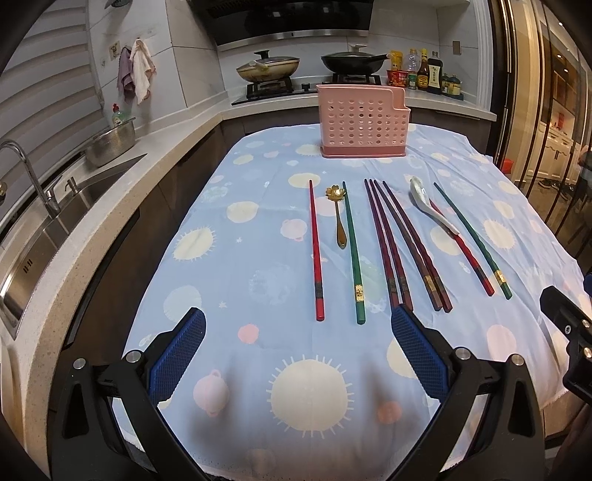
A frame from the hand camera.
Subtracting the depth of the small gold spoon at pixel x=339, y=218 from that of the pink holder at pixel x=365, y=126 gives 90 millimeters.
Checking the green chopstick at pixel x=353, y=252 against pixel x=164, y=339, the one with less depth is pixel x=164, y=339.
The camera sees the white spoon at pixel x=426, y=207 at a depth of 282 millimeters.
Weighing pixel x=288, y=199 against the red chopstick at pixel x=316, y=252 for camera distance, the nearer is the red chopstick at pixel x=316, y=252.
Pixel x=222, y=136 sits 841 millimeters from the camera.
The blue spotty cloth at pixel x=237, y=281 is at a depth of 239 millimeters.
